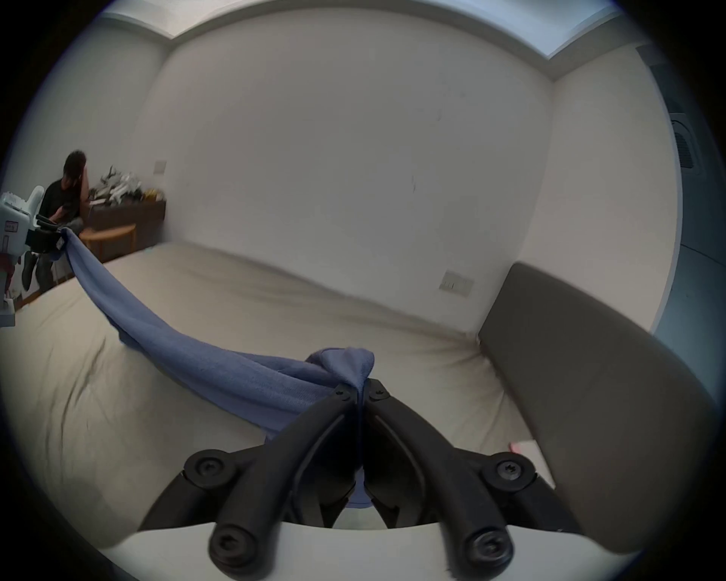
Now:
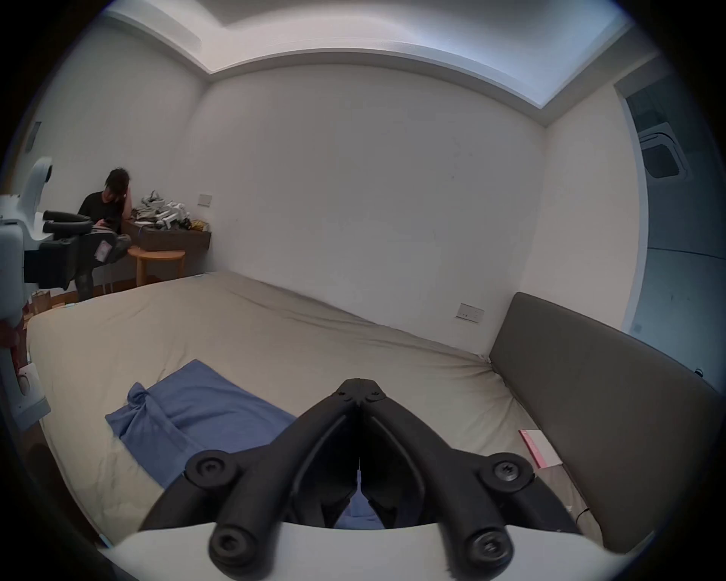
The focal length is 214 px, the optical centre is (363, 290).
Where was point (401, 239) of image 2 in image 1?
[370, 190]
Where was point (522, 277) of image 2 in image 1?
[523, 244]
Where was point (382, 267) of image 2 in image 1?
[347, 225]
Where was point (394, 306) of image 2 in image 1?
[363, 273]
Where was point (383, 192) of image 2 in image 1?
[349, 134]
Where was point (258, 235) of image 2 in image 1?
[209, 197]
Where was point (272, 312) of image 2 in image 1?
[212, 286]
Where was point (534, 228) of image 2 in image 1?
[539, 186]
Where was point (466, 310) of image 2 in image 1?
[452, 279]
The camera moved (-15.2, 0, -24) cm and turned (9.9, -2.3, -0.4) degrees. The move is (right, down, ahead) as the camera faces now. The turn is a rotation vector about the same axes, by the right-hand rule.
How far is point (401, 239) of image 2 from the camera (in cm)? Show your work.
Same point in image 1: (370, 190)
Lens distortion: too large to triangulate
Depth by eye: about 126.2 cm
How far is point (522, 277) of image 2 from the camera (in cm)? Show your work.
Same point in image 1: (523, 244)
Lens distortion: too large to triangulate
Depth by eye: about 118.2 cm
